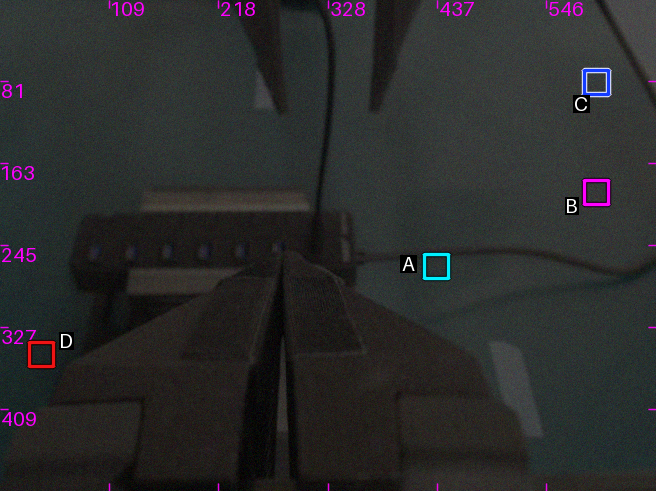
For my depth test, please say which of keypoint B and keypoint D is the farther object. Probably keypoint B.
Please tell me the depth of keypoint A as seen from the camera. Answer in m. I'd say 0.464m.
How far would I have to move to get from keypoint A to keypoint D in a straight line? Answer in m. About 0.248m.
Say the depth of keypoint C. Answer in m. Around 0.605m.
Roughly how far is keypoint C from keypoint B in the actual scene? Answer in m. I'd say 0.137m.
